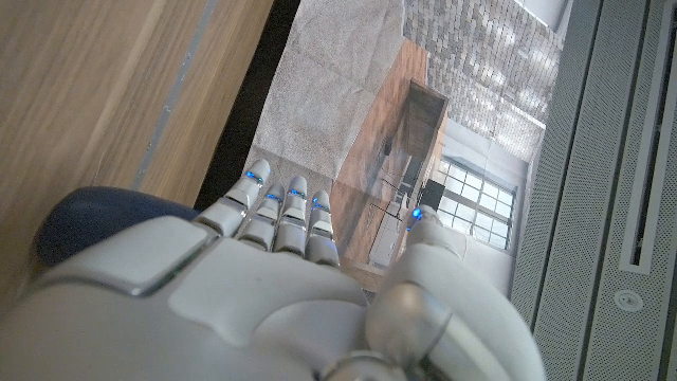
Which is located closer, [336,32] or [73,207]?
[73,207]

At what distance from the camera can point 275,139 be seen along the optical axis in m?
0.510

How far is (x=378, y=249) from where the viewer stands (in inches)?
22.57

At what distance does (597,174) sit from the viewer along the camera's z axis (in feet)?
3.757

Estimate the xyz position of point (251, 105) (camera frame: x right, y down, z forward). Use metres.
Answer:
(-0.186, -0.188, 0.526)

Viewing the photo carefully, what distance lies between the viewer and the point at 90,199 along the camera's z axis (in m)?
0.184

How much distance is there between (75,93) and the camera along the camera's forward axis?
0.160 m

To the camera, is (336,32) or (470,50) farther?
(470,50)

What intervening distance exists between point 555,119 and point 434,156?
4.492 feet

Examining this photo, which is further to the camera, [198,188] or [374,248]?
[374,248]

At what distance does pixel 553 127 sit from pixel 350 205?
158.3cm

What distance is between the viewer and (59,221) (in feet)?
0.567

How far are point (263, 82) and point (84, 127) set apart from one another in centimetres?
40.5

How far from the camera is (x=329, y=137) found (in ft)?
1.786

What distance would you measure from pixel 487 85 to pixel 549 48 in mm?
291

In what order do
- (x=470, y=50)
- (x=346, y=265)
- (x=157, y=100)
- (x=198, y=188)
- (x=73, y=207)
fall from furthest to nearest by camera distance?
(x=470, y=50)
(x=346, y=265)
(x=198, y=188)
(x=157, y=100)
(x=73, y=207)

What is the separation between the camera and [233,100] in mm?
510

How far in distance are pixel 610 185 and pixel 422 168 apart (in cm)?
115.1

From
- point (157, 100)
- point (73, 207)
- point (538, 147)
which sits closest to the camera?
point (73, 207)

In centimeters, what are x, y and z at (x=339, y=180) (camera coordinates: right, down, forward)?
(1.2, -3.4, 54.9)

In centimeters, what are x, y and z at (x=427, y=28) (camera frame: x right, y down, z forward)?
(24.9, -41.1, 62.1)

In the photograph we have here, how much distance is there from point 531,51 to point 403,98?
483 mm

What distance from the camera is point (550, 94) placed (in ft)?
2.434
